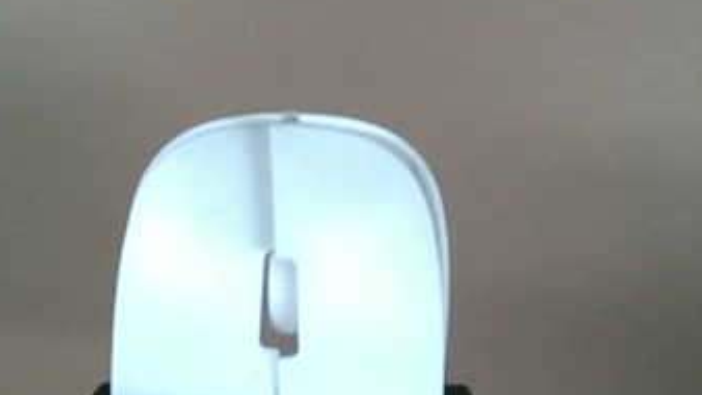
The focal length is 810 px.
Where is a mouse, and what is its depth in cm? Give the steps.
Location: (277, 360)
Endpoints: (111, 374), (443, 374)
Span in the image = 443 - 111 = 332 px
Actual span ≈ 5.7 cm
Distance = focal length × actual span / span in the image = 810 × 5.7 / 332 = 13.9 cm
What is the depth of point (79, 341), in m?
0.376
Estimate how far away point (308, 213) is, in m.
0.135
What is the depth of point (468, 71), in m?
0.355
